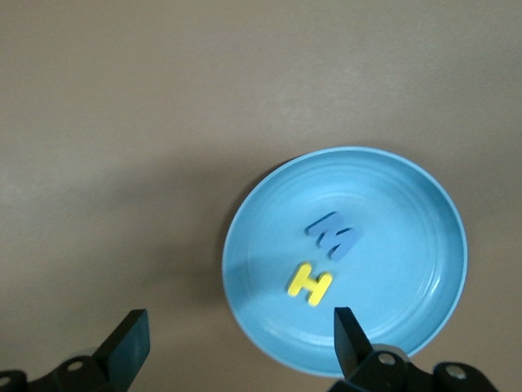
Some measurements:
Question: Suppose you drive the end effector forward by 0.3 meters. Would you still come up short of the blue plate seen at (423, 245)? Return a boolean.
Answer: false

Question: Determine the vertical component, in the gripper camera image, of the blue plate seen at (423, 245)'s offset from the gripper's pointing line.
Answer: I'd say 0.006 meters up.

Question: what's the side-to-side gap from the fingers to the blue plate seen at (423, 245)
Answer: Around 0.150 meters to the right.

